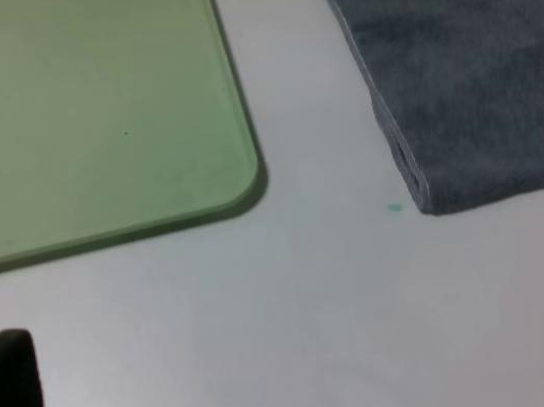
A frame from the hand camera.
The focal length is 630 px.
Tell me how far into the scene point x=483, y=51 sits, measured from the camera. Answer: about 0.472 m
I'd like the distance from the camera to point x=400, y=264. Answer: about 0.395 m
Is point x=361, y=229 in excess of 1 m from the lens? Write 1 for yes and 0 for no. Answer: 0
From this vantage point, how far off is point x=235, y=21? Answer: about 0.515 m
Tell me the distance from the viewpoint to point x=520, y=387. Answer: about 0.352 m
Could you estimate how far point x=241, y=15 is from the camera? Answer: about 0.518 m
